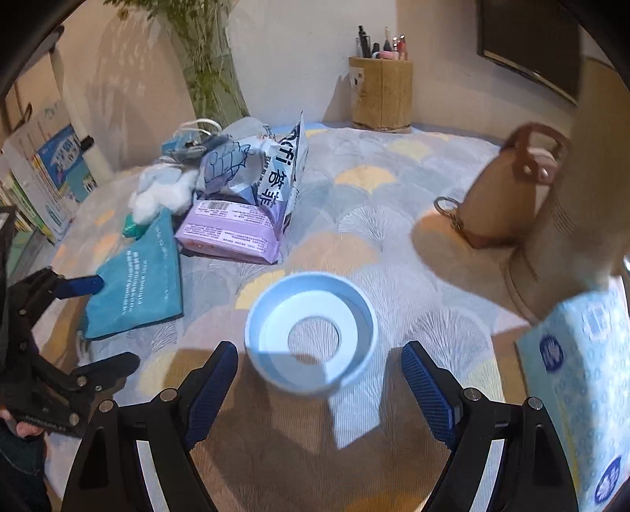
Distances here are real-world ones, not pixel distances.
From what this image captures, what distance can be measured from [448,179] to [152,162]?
0.538 meters

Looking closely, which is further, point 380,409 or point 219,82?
point 219,82

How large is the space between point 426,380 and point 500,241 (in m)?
0.136

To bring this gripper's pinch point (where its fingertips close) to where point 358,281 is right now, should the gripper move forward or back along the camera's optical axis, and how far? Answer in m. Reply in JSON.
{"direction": "forward", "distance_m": 0.021}

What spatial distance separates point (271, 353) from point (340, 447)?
0.063 meters

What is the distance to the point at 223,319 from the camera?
5.70 inches

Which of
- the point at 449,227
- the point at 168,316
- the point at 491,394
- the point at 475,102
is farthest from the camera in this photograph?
the point at 475,102

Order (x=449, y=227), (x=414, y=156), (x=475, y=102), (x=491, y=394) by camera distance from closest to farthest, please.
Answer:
(x=491, y=394) → (x=449, y=227) → (x=414, y=156) → (x=475, y=102)

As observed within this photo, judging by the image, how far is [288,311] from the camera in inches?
5.55

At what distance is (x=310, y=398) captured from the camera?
113 millimetres

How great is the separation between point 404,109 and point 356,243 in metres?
0.245

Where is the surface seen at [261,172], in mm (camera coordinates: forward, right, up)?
(159, -40, 77)

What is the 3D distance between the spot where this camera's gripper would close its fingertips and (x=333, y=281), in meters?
0.037

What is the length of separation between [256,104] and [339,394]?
0.428m

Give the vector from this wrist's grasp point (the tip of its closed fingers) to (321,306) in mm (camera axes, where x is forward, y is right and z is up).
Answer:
(12, 2, 21)

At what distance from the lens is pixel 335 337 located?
131mm

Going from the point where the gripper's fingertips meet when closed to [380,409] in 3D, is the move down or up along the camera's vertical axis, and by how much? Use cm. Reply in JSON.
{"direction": "down", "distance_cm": 2.8}

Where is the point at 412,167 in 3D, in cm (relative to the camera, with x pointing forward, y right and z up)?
(22.4, 10.2, 11.9)

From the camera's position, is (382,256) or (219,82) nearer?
(382,256)

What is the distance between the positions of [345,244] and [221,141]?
0.140m

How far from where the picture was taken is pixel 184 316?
5.84 inches

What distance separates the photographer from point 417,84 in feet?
0.915

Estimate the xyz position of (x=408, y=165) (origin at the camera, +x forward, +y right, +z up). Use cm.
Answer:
(22.7, 9.8, 12.2)

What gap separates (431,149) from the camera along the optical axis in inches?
9.79

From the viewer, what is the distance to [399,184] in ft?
0.681

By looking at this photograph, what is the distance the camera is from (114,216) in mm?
258

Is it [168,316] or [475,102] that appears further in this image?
[475,102]
